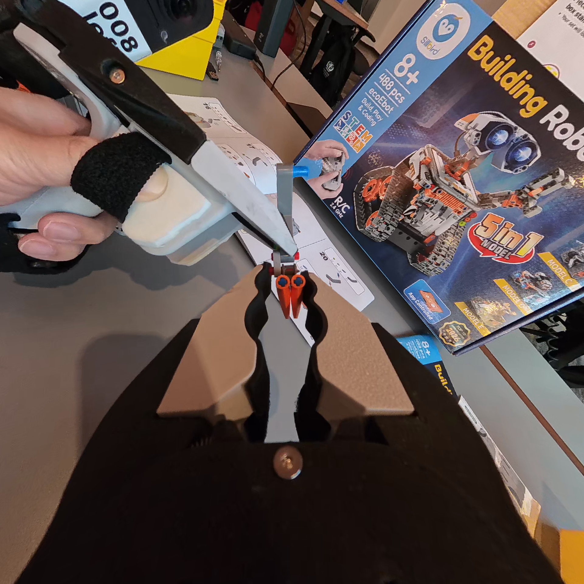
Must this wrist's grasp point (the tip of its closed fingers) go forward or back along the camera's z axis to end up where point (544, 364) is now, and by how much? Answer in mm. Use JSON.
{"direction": "forward", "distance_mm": 298}

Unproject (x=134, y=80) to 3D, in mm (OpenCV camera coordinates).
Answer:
(-61, -82, 95)

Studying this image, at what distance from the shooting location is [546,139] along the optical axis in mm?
227

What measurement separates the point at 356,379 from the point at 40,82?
8.02 inches

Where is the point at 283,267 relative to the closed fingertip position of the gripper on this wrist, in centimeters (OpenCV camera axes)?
(-0.3, 0.0, -1.8)

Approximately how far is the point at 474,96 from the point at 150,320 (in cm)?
36.2

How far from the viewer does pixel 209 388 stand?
69 millimetres

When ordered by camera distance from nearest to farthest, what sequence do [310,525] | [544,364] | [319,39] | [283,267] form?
[310,525] < [283,267] < [544,364] < [319,39]

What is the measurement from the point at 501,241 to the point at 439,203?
0.072m

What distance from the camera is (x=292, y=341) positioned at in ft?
0.741

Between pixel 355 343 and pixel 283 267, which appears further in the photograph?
pixel 283 267

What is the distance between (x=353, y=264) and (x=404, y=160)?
13.0 centimetres

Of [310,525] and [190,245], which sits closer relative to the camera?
[310,525]

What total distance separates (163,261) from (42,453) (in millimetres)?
136

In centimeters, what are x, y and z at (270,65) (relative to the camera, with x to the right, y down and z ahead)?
(-4.6, -49.0, 53.1)

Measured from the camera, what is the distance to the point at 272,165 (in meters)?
0.313

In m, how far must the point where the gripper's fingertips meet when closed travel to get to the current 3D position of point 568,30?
0.408

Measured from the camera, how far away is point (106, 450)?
56mm

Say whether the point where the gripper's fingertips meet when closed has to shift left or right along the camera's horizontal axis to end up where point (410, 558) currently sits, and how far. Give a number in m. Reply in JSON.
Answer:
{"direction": "right", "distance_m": 0.020}

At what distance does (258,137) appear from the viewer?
14.55 inches

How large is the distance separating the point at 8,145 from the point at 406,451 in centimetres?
16.4

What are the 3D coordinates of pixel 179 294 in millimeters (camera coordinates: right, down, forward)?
(-91, 2, 198)

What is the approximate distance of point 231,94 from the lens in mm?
393

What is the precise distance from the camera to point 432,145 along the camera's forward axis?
0.264m

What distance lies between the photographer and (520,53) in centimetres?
22.5

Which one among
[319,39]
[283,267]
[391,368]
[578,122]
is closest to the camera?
[391,368]
